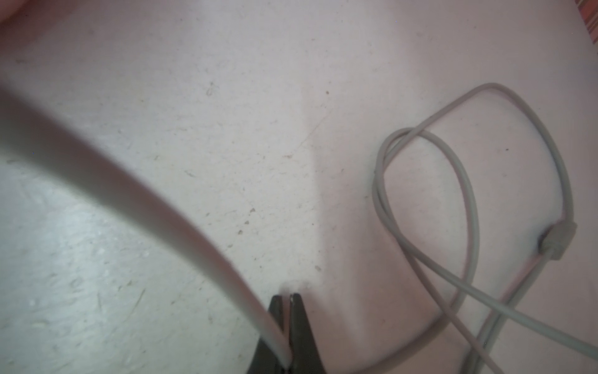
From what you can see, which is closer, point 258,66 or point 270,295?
point 270,295

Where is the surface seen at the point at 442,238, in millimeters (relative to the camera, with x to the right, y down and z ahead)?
(96, 30, 129)

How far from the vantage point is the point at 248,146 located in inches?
4.33

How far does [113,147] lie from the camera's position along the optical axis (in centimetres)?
9.5

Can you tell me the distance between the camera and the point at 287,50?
4.97 inches

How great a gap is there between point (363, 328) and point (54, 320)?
132 millimetres

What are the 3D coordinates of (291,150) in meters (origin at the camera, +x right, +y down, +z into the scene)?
(0.003, -0.018, 0.115)

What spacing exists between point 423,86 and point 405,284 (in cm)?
12.5

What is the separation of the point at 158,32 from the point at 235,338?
0.147 m

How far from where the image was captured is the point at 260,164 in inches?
4.33

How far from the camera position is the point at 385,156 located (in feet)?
0.426

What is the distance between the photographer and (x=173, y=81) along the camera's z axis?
0.107 metres

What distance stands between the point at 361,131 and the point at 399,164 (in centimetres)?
3.1

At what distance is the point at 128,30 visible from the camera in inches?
4.18

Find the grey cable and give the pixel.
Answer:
[129, 181]

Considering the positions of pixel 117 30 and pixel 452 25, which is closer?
pixel 117 30

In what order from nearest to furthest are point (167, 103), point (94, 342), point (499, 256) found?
point (94, 342), point (167, 103), point (499, 256)

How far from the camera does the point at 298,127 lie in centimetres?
11.9
